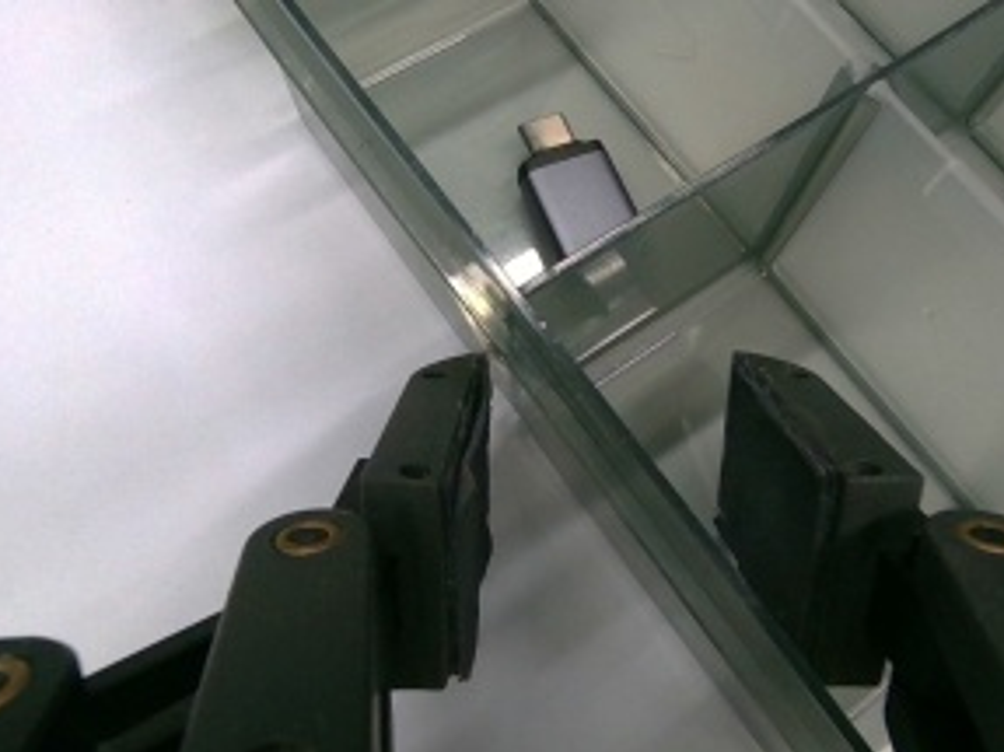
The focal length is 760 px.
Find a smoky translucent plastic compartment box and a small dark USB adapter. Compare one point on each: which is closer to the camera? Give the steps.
Smoky translucent plastic compartment box: at (970, 190), depth ≈ 8.0 cm
Small dark USB adapter: at (578, 201), depth ≈ 11.4 cm
Depths: 8.0 < 11.4
Answer: smoky translucent plastic compartment box
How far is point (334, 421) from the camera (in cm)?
11.1
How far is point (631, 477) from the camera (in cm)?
6.9
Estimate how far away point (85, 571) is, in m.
0.102
